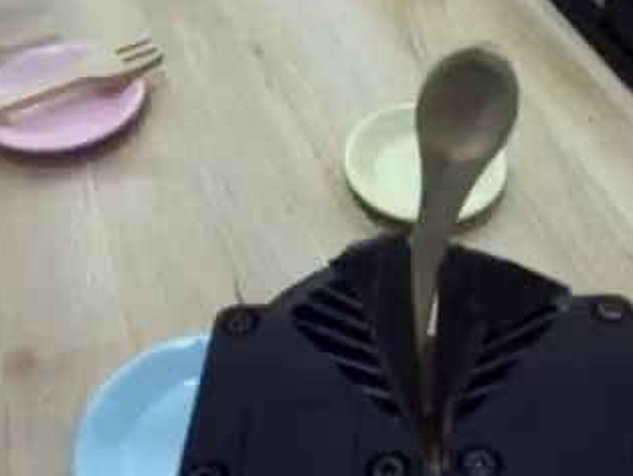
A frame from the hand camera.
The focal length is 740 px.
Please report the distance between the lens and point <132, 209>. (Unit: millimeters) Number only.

351

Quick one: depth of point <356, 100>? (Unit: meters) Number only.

0.396

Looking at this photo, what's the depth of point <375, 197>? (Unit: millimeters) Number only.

340

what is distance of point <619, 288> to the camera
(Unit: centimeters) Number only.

31.7

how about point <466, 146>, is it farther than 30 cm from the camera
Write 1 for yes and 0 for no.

0

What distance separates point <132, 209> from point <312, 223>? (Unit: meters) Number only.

0.082

